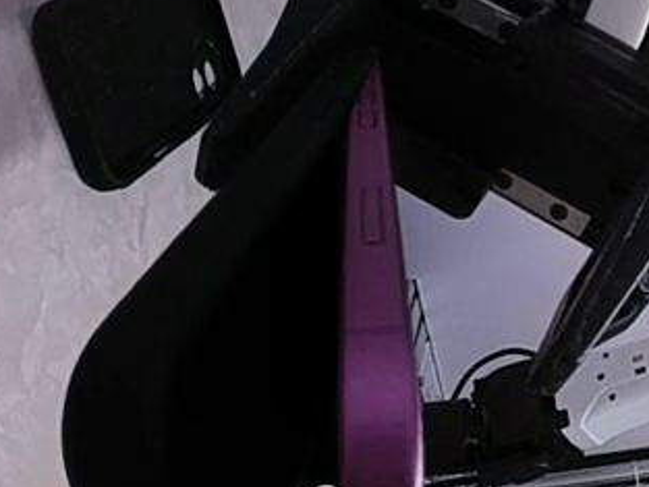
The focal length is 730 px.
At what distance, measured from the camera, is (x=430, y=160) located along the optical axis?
218mm

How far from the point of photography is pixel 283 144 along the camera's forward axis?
0.12m

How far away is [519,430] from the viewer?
1.750ft

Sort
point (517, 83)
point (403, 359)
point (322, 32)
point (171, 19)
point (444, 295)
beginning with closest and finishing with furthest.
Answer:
point (403, 359) → point (322, 32) → point (517, 83) → point (171, 19) → point (444, 295)

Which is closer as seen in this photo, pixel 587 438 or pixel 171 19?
pixel 171 19

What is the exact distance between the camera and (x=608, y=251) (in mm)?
155

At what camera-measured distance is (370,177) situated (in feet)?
0.35

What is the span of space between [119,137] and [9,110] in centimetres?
5.9

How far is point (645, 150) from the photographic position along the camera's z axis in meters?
0.18

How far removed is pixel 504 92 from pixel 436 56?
22 millimetres

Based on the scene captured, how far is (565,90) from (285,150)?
0.10m

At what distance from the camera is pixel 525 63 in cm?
19.1

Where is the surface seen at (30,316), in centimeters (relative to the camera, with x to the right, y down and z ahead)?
(-9.5, 2.5, 22.5)

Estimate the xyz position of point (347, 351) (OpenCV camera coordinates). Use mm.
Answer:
(2, 11, 72)

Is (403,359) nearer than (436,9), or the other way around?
(403,359)

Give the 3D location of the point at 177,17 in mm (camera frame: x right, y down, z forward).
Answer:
(-71, -107, 334)

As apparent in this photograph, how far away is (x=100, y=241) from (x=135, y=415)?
0.21m

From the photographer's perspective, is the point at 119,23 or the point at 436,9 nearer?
the point at 436,9

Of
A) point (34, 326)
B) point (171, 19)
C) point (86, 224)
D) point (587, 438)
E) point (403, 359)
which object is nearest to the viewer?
point (403, 359)

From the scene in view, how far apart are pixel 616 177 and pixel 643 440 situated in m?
0.70

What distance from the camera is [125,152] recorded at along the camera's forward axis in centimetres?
28.3

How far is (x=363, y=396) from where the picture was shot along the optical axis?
6.8cm

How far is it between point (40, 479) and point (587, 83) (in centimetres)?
20.3
